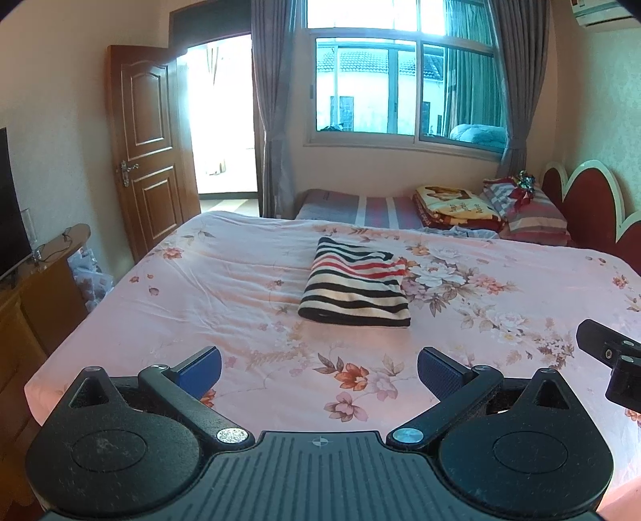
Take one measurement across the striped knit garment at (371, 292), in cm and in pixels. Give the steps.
Physical size ≈ 21.2 cm
Edge pixels: (309, 276), (407, 301)
Size in the image = sqrt((407 - 309)^2 + (301 - 276)^2) = 101 px
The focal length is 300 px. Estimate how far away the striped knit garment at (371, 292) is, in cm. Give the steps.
Depth = focal length * physical size / size in the image = 300 * 21.2 / 101 = 63.0 cm
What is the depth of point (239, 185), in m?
3.75
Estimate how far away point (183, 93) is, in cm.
214.1
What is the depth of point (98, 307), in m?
0.55
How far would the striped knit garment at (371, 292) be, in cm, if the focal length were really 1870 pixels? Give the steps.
Depth = focal length * physical size / size in the image = 1870 * 21.2 / 101 = 392.5 cm
